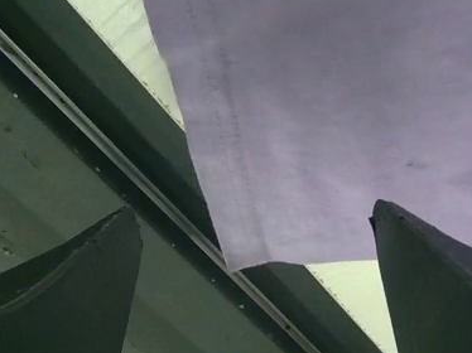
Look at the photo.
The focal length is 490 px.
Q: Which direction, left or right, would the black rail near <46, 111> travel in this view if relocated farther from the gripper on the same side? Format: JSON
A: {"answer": "left"}
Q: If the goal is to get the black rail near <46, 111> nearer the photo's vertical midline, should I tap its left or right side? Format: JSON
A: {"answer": "left"}
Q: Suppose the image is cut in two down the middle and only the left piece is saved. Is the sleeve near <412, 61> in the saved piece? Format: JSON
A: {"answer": "no"}
